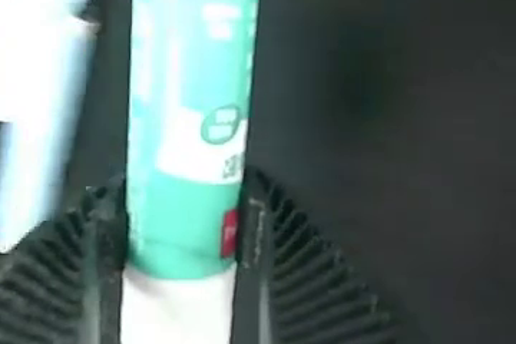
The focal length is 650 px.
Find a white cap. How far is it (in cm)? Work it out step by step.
Position in the image: (174, 331)
Edges: (121, 322), (230, 328)
Span in the image = sqrt((230 - 121)^2 + (328 - 322)^2) = 109 px
Actual span: about 2.3 cm
Depth = focal length * actual span / span in the image = 650 * 2.3 / 109 = 13.7 cm
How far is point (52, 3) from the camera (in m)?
0.175
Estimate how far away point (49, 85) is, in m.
0.181
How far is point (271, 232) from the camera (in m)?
0.114
